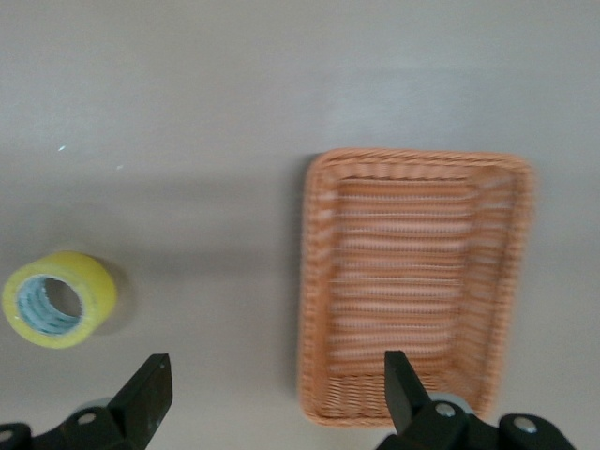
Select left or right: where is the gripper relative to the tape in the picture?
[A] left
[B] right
[B]
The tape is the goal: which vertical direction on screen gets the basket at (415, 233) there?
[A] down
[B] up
[A]
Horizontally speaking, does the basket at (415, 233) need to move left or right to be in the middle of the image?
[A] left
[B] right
[A]
